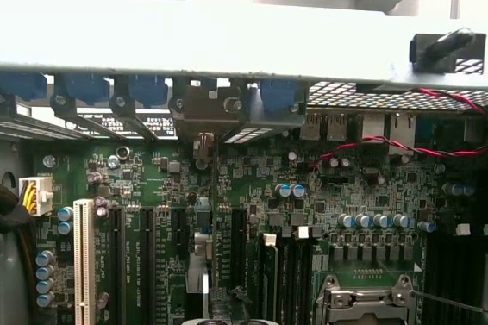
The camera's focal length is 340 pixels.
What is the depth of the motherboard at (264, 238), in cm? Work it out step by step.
Actual span ≈ 27.3 cm
Edges: (37, 237), (426, 239)
Span in the image = sqrt((426 - 37)^2 + (239 - 237)^2) = 389 px
Distance from the camera = focal length * actual span / span in the image = 340 * 27.3 / 389 = 23.9 cm
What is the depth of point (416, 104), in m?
0.19
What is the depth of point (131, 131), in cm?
21.5
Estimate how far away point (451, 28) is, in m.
0.08
